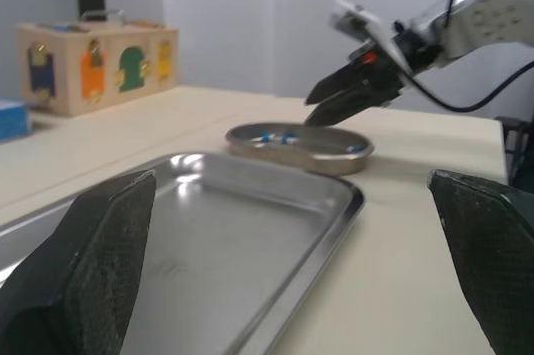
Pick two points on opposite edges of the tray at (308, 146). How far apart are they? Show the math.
Real size ≈ 17.6 cm
Edge pixels: (228, 131), (366, 158)
Size in pixels = √((366 - 228)² + (158 - 131)²) = 141 px
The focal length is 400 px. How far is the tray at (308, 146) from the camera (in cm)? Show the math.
Depth = focal length × real size / size in pixels = 400 × 17.6 / 141 = 49.9 cm
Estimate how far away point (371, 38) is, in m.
0.372
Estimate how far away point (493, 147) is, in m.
0.526
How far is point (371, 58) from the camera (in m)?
0.392
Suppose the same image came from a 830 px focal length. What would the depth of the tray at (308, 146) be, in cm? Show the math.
Depth = focal length × real size / size in pixels = 830 × 17.6 / 141 = 103.6 cm
